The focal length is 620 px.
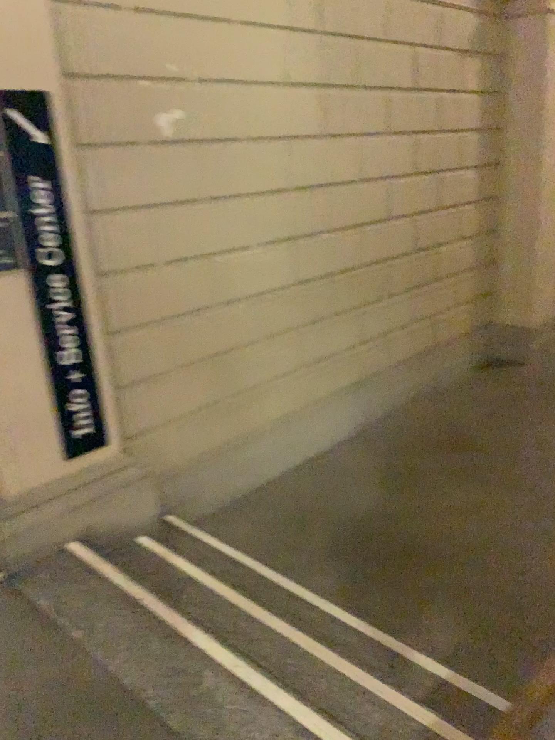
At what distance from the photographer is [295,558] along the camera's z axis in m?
3.13

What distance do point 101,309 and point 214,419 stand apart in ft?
3.25

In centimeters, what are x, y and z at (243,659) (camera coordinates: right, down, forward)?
(-12, 100, 213)

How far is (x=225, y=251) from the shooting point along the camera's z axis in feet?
11.1

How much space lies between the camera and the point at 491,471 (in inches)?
152

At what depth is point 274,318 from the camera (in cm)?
378

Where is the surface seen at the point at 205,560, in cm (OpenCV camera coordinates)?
(-34, 90, 290)

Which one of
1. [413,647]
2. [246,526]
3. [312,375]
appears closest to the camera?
[413,647]

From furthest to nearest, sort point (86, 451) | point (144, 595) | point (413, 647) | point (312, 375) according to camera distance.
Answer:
1. point (312, 375)
2. point (86, 451)
3. point (413, 647)
4. point (144, 595)

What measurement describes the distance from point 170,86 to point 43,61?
28.9 inches

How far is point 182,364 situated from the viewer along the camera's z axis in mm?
3316

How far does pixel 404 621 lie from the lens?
2.66m

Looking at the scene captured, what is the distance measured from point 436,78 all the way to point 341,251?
64.2 inches

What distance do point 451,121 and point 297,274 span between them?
6.81 ft

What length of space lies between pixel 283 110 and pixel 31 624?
285cm

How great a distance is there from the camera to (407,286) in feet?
15.6

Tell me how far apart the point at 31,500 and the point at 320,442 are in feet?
7.08

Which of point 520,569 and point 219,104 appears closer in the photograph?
point 520,569

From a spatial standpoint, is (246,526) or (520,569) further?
(246,526)

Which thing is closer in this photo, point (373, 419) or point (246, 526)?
point (246, 526)

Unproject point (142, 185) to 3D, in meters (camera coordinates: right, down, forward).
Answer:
(-0.65, -0.87, 2.93)

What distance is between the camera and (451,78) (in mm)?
4738

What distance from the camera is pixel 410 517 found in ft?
11.3
